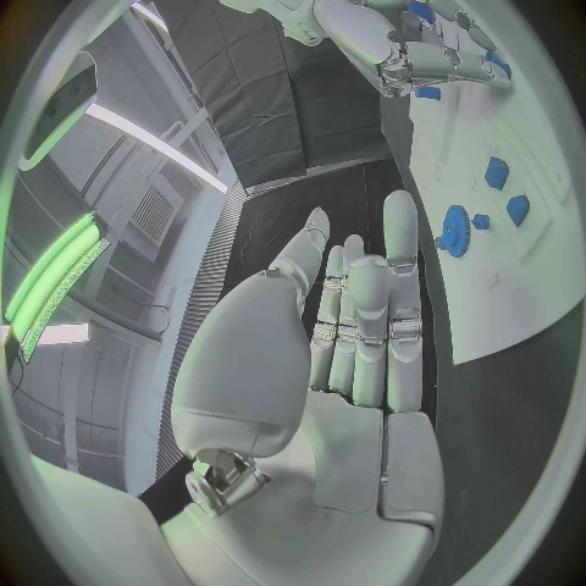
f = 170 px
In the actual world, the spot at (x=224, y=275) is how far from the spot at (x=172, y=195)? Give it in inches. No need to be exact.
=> Straight line: 60 inches.
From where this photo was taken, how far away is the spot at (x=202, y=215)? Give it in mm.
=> Roughly 1922 millimeters from the viewpoint.
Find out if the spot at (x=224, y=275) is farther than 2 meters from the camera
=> Nope
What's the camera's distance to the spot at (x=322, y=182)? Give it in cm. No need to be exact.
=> Roughly 114 centimeters.
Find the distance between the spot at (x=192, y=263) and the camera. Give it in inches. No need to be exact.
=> About 64 inches from the camera.
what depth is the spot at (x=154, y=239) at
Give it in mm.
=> Roughly 1640 millimeters from the viewpoint.
